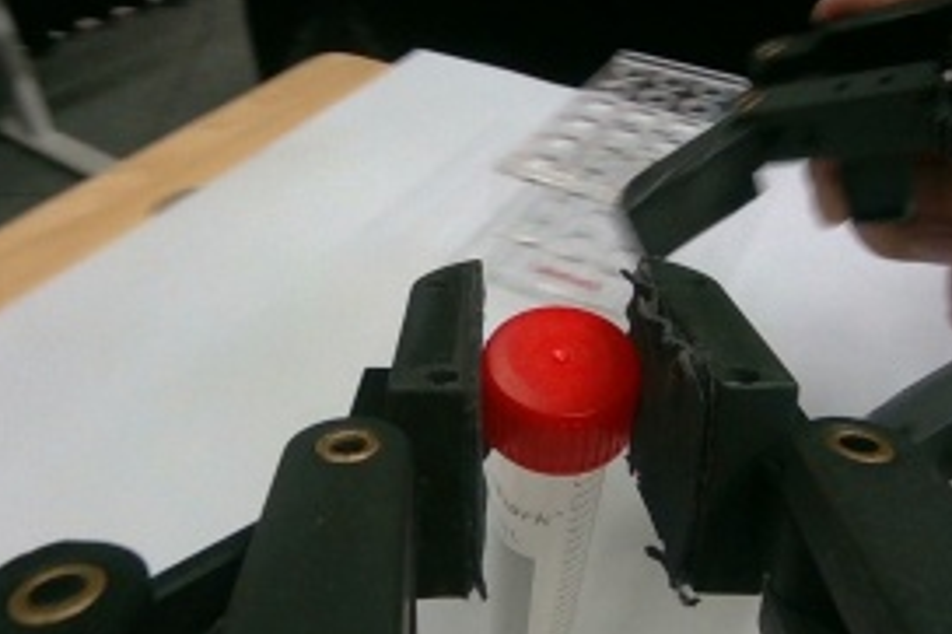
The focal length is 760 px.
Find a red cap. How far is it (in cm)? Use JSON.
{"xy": [561, 366], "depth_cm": 9.8}
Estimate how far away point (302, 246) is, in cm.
43.0
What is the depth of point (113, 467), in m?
0.312
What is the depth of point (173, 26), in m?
2.246
